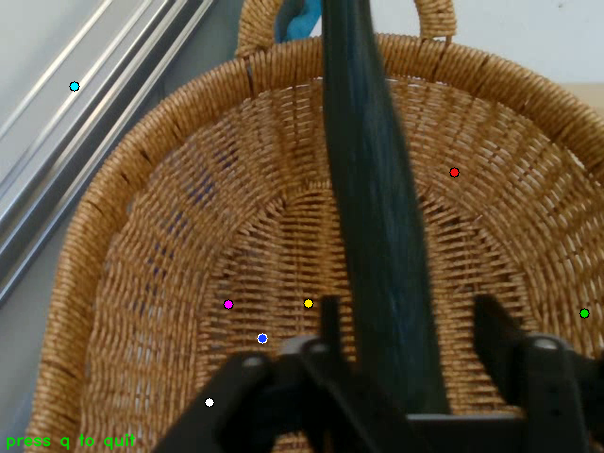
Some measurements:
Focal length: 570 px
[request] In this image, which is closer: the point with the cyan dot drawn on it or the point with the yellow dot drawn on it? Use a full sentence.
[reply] Of the point with the cyan dot drawn on it and the point with the yellow dot drawn on it, the lower depth value goes to the point with the yellow dot drawn on it.
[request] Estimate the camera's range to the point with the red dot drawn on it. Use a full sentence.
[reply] Along the camera's viewing axis, the point with the red dot drawn on it is 32.3 cm out.
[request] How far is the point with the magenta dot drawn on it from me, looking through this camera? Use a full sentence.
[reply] The camera depth at the point with the magenta dot drawn on it is 30.5 cm.
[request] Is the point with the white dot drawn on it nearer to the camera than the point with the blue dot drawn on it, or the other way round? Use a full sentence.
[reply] Looking at the point with the blue dot drawn on it and the point with the white dot drawn on it, what sits nearer the lens is the point with the white dot drawn on it.
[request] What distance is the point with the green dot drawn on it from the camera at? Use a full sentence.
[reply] The point with the green dot drawn on it appears at a camera distance of 28.2 cm.
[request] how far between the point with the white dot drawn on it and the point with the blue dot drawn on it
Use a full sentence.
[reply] A straight line from the point with the white dot drawn on it to the point with the blue dot drawn on it would be 18.5 cm long.
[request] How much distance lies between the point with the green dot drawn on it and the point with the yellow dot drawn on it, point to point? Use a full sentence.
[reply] Between the point with the green dot drawn on it and the point with the yellow dot drawn on it, the distance is 13.7 cm.
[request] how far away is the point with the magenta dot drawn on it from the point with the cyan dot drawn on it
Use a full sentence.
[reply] The 3D distance between the point with the cyan dot drawn on it and the point with the magenta dot drawn on it comes to 21.3 cm.
